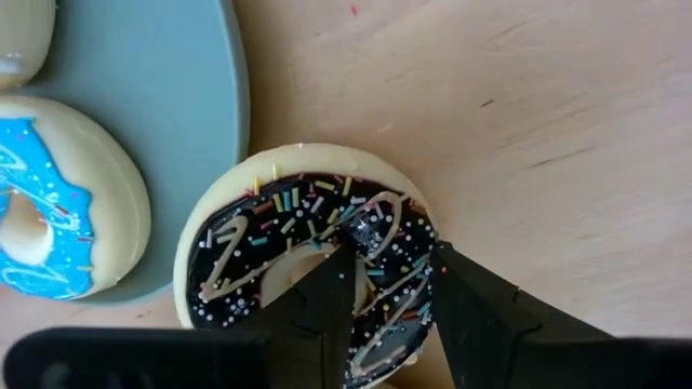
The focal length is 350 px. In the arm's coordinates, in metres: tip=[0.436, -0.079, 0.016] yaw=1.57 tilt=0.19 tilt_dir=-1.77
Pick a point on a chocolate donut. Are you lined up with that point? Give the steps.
Chocolate donut: pixel (270, 233)
Going straight down, the gripper lands at: (381, 259)
Offset right in the image ≈ -0.024 m
Offset up in the image ≈ 0.018 m
Image right, in the arm's axes = (cos(yaw), sin(yaw)) = (cos(1.57), sin(1.57)) = (0.001, 1.000)
Image up, in the arm's axes = (-sin(yaw), cos(yaw)) = (-1.000, 0.001)
Move = offset right × image right + offset up × image up = -0.024 × (0.001, 1.000) + 0.018 × (-1.000, 0.001) = (-0.018, -0.024) m
New position = tip + move = (0.436, -0.079) + (-0.018, -0.024) = (0.418, -0.103) m
Distance to move = √((-0.018)² + (-0.024)²) = 0.030 m
Lined up (within 0.02 m)? 0.030 ≥ 0.02, so no
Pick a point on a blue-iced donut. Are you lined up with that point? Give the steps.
Blue-iced donut: pixel (49, 216)
Going straight down, the gripper lands at: (381, 259)
Offset right in the image ≈ -0.115 m
Offset up in the image ≈ 0.010 m
Image right, in the arm's axes = (cos(yaw), sin(yaw)) = (cos(1.57), sin(1.57)) = (0.001, 1.000)
Image up, in the arm's axes = (-sin(yaw), cos(yaw)) = (-1.000, 0.001)
Move = offset right × image right + offset up × image up = -0.115 × (0.001, 1.000) + 0.010 × (-1.000, 0.001) = (-0.010, -0.115) m
New position = tip + move = (0.436, -0.079) + (-0.010, -0.115) = (0.426, -0.194) m
Distance to move = √((-0.010)² + (-0.115)²) = 0.115 m
Lined up (within 0.02 m)? 0.115 ≥ 0.02, so no
